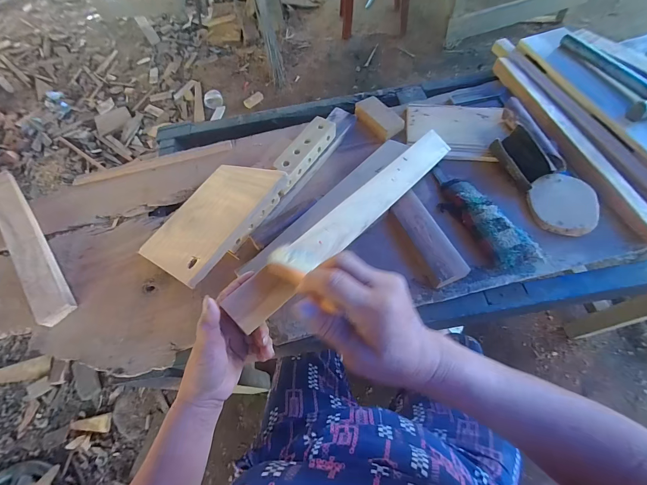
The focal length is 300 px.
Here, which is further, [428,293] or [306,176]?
[306,176]

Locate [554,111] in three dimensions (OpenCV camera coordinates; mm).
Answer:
(419, -238, 537)

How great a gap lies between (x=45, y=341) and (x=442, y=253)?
0.613 m

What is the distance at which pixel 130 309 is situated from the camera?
1.504 feet

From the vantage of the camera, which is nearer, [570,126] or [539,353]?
[570,126]

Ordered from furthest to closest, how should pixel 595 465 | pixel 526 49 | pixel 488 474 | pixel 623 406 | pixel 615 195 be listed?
pixel 623 406 > pixel 526 49 > pixel 615 195 > pixel 488 474 > pixel 595 465

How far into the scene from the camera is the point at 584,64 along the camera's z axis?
57.4 cm

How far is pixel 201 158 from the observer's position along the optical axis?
1.981 feet

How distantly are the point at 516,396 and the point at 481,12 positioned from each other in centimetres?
241.2

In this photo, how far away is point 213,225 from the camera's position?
43.6cm

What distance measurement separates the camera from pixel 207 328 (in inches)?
11.75

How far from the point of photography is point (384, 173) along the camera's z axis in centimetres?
45.6

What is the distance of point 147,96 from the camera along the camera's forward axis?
6.510 feet

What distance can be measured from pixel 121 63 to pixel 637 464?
9.911 ft

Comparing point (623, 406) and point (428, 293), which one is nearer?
point (428, 293)

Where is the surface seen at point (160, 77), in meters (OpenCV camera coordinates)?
(-1.121, -1.135, 2.039)

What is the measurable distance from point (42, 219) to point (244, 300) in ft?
1.733

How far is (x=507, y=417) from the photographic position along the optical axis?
214mm

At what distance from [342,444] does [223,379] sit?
145mm

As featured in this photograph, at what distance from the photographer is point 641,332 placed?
3.283 ft

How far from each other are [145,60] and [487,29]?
7.845 ft

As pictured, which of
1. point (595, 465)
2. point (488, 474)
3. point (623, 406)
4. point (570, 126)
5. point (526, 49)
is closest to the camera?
point (595, 465)

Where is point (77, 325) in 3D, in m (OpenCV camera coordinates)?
(-0.383, 0.130, 0.460)
